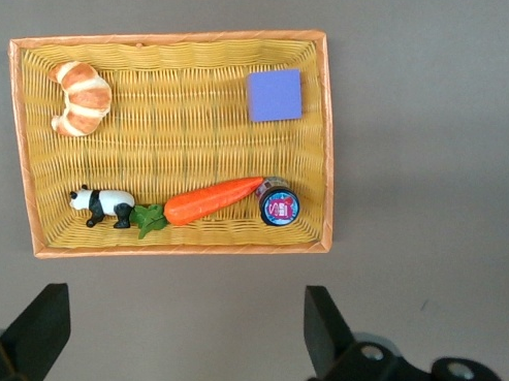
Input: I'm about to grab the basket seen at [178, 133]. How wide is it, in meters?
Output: ~0.278m.
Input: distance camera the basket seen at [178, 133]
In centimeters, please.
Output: ~56.3cm.
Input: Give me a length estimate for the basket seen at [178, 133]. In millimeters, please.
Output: ~397mm.
